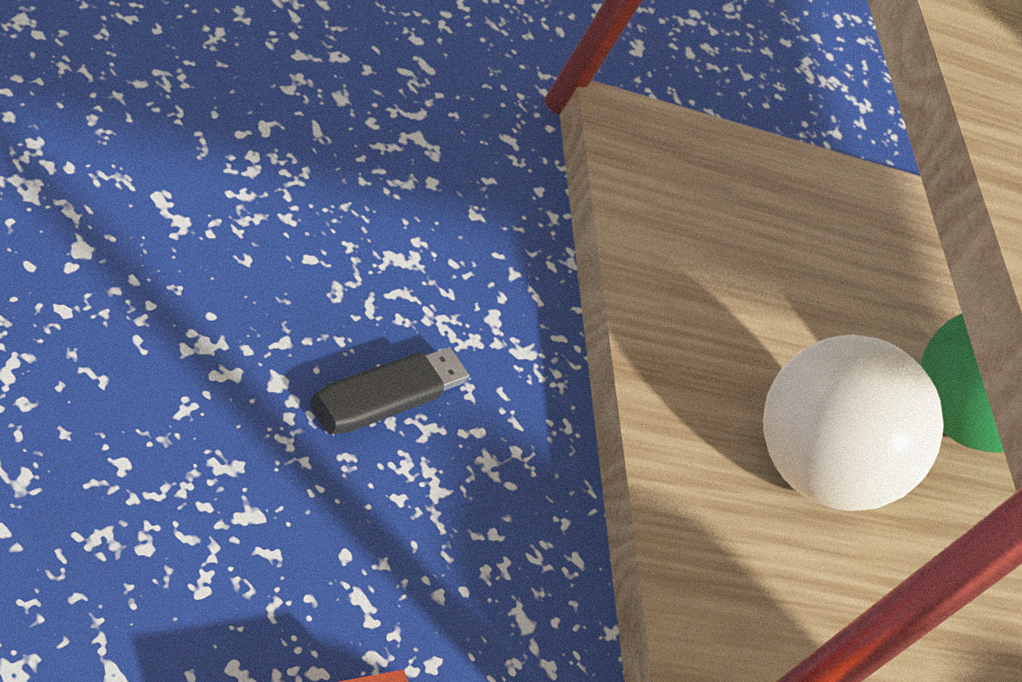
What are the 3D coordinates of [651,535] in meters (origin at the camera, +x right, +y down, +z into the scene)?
(0.043, 0.060, 0.476)

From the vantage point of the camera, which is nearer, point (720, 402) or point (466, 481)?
point (466, 481)

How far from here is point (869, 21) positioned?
743 mm

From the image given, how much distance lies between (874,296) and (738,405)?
0.099m

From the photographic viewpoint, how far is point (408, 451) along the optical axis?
47.7 centimetres

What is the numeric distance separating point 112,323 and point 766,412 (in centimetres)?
20.7

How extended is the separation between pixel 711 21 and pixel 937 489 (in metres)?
0.249

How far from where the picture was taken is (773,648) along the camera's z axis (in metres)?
0.470

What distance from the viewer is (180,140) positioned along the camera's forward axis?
0.513m

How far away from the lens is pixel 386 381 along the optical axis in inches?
18.82

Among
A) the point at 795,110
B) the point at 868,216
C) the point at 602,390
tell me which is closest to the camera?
the point at 602,390

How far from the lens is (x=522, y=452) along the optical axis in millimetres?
496

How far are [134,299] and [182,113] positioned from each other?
8.3 cm

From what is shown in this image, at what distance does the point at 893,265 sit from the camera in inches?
23.99

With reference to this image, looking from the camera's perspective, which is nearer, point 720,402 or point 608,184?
point 720,402

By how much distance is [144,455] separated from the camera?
0.437m

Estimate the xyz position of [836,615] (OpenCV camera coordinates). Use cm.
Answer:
(10.3, 8.7, 48.9)
